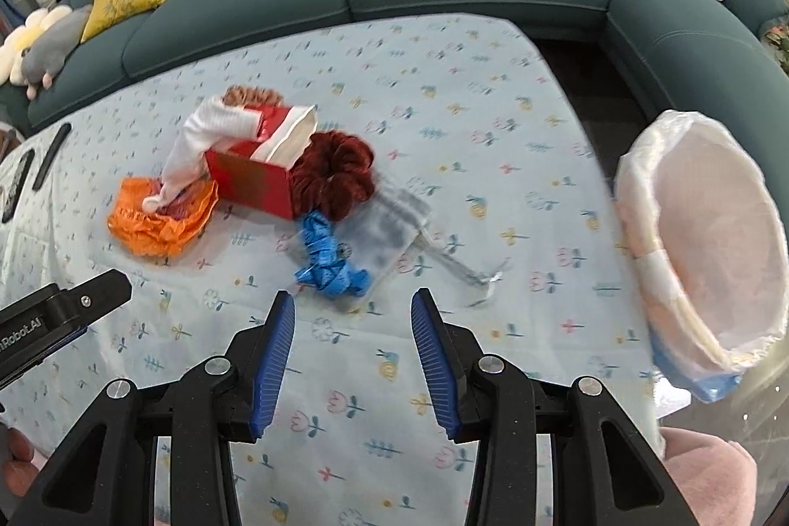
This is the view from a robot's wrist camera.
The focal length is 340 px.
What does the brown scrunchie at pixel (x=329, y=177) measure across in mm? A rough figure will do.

63

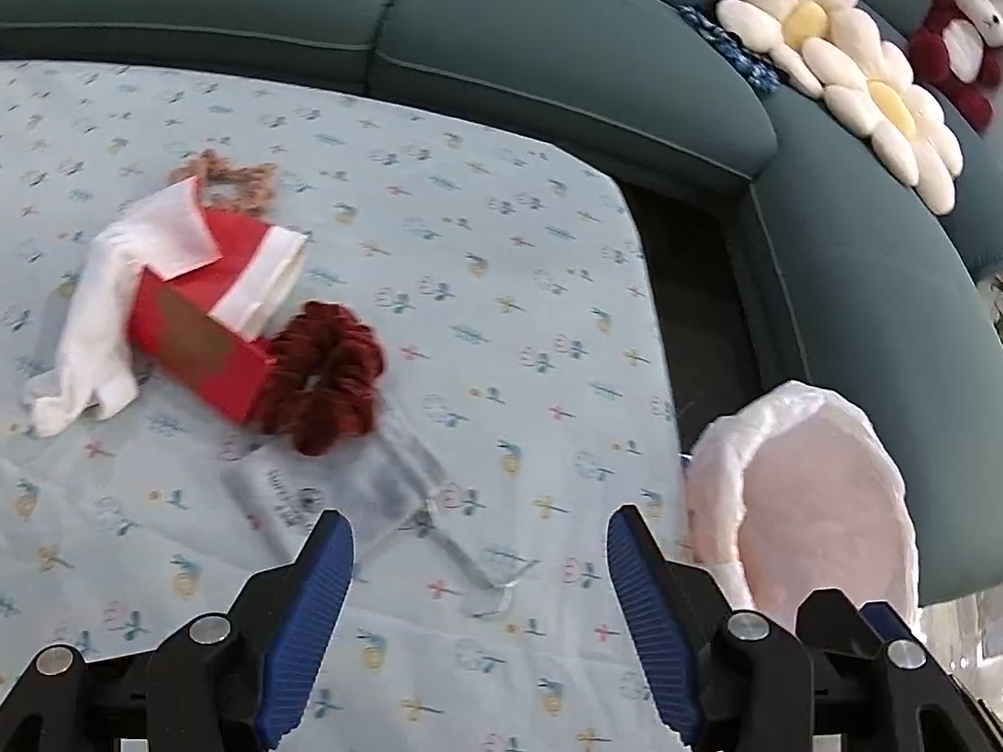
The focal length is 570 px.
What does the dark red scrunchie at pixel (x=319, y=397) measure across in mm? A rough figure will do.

55

